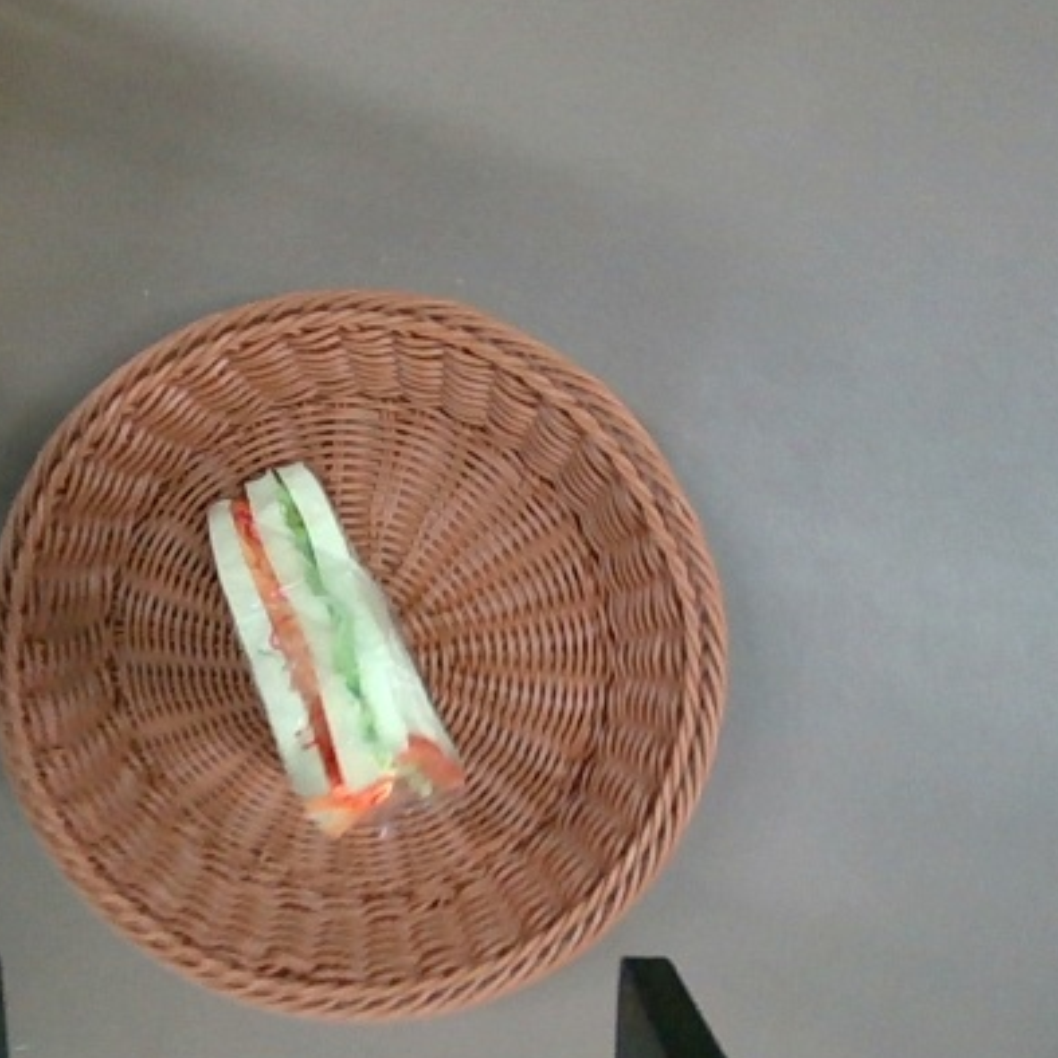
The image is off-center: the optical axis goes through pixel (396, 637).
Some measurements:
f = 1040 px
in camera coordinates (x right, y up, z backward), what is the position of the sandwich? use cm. (-2.5, -0.9, -35.8)
